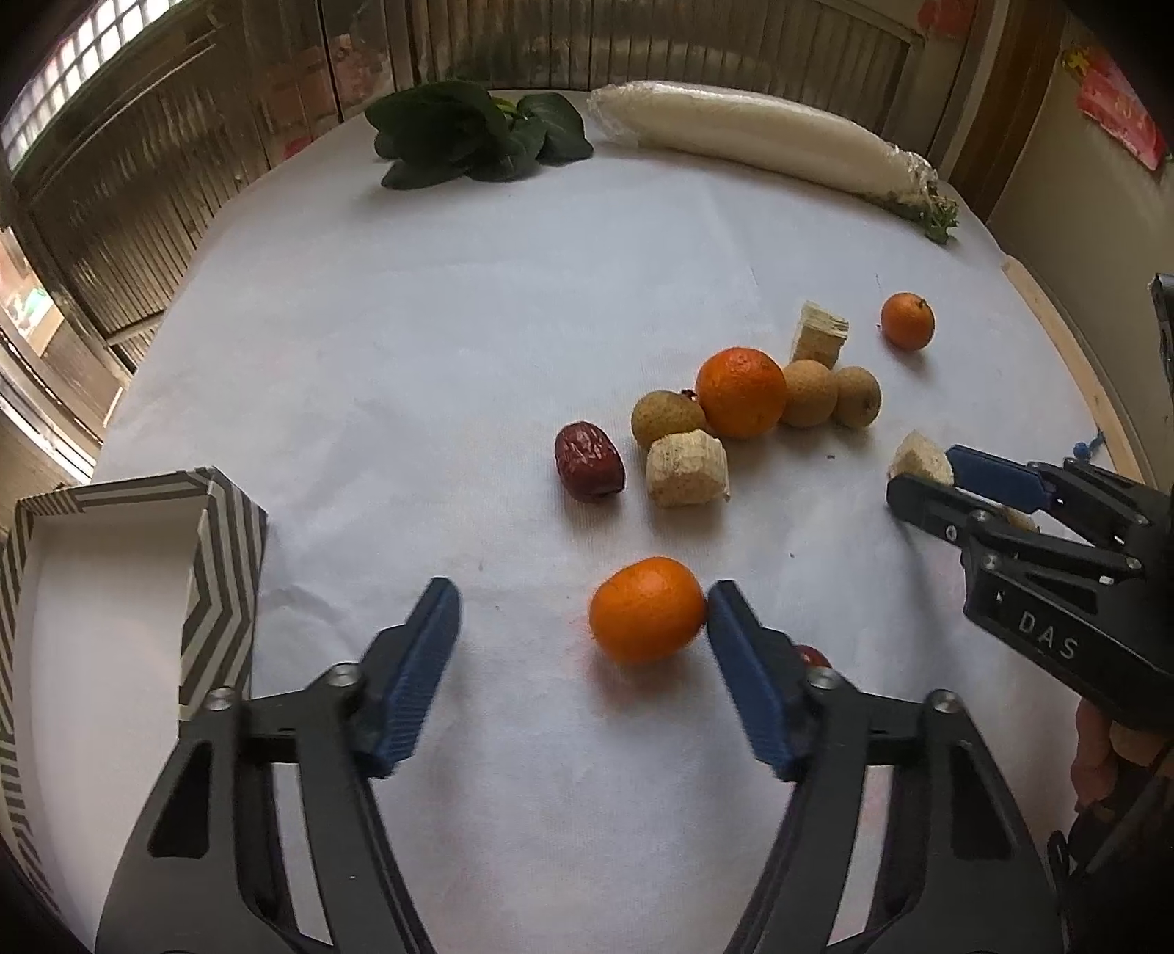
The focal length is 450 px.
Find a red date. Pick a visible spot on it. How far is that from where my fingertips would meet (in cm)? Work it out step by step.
Where the fingertips would meet: at (580, 597), depth ≈ 13.1 cm
Red date: at (588, 461), depth ≈ 14.0 cm
Ahead = object depth - fingertip depth = 14.0 - 13.1 = 0.9 cm
Right of the fingertips ≈ 0.2 cm
Down from the fingertips ≈ -4.0 cm
Distance = sqrt(ahead^2 + right^2 + down^2) = sqrt(0.9^2 + 0.2^2 + (-4.0)^2) = 4.1 cm
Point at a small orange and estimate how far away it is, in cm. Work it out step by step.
Position in the image: (646, 618)
Edge pixels: (596, 644), (697, 580)
Span in pixels = sqrt((697 - 596)^2 + (644 - 580)^2) = 120 px
True span ≈ 3.1 cm
Depth = focal length * true span / span in pixels = 450 * 3.1 / 120 = 11.6 cm
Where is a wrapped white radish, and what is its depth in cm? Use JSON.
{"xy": [756, 140], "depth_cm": 26.1}
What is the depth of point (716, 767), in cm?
11.2
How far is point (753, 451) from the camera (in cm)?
16.3
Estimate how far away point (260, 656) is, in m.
0.120
